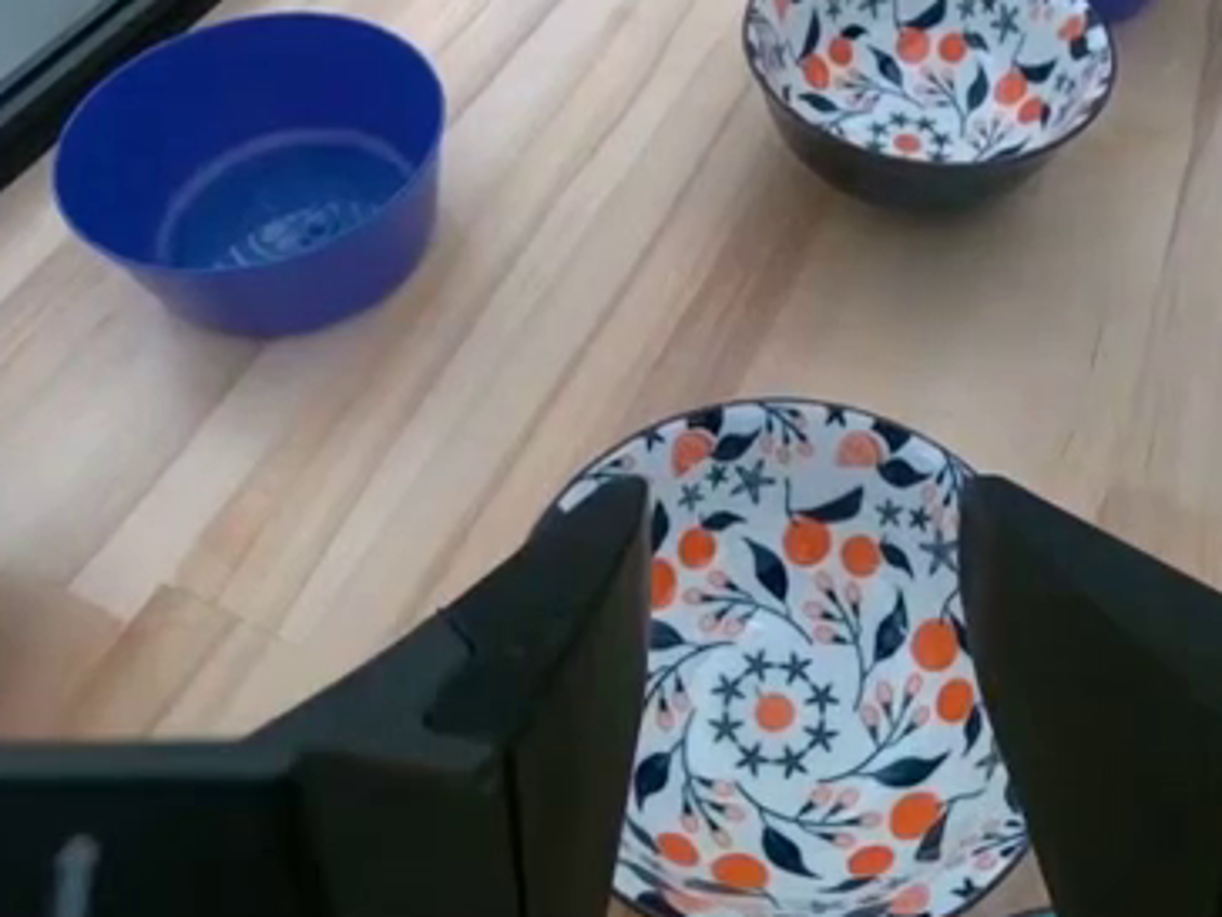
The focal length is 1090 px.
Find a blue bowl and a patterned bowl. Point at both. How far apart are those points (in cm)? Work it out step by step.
Blue bowl: pixel (246, 156), depth ~ 38.9 cm
Patterned bowl: pixel (931, 52), depth ~ 39.8 cm
Offset across the image ~ 25.1 cm
Depth offset = 39.8 - 38.9 = 0.9 cm
Straight-line distance = sqrt(offset across the image**2 + depth offset**2) = sqrt(25.1**2 + 0.9**2) = 25.1 cm
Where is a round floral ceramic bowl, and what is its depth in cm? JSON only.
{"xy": [820, 821], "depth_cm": 24.5}
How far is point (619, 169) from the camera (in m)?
0.391
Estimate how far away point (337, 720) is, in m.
0.061
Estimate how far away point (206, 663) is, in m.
0.280
